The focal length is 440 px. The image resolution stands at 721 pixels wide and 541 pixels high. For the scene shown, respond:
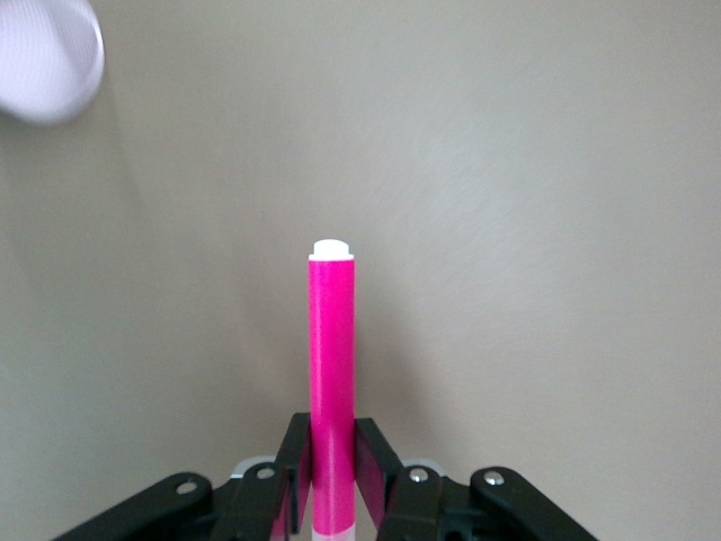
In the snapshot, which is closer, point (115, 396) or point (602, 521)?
point (602, 521)

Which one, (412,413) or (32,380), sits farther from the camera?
(32,380)

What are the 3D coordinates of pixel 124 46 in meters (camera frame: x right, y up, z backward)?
(-0.147, 0.140, -0.266)

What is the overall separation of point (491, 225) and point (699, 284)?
0.116 metres

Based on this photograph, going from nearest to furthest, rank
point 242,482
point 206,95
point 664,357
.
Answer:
point 242,482 < point 664,357 < point 206,95

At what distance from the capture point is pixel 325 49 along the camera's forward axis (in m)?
0.253

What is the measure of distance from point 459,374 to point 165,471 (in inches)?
7.46

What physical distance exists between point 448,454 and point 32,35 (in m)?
0.321

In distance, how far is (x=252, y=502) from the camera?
0.337 feet

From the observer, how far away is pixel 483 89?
245 millimetres

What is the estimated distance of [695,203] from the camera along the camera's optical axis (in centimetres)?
23.5

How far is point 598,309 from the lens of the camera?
0.792 ft

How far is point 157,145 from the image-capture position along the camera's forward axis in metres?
0.264

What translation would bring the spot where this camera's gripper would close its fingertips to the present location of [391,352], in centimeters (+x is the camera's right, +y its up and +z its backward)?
(2.6, 1.8, -8.9)

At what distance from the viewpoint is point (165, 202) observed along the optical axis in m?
0.265

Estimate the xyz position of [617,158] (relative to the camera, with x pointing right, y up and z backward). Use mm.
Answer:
(140, 65, -239)

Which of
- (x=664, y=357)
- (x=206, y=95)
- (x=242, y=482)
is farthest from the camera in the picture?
(x=206, y=95)

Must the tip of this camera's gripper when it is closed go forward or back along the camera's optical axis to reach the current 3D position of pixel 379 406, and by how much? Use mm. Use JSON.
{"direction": "forward", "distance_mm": 90}

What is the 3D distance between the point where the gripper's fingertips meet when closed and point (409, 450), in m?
0.104

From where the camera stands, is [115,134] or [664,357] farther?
[115,134]

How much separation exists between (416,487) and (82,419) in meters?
0.252

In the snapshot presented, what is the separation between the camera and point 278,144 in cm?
25.7

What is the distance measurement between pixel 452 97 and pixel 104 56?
0.702 feet

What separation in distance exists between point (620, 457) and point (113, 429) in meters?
0.301

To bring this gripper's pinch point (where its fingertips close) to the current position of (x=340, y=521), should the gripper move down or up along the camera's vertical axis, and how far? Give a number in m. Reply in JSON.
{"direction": "down", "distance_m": 0.018}

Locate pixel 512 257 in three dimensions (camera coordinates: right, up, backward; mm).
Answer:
(83, 10, -245)

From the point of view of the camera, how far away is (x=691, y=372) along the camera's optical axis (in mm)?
237
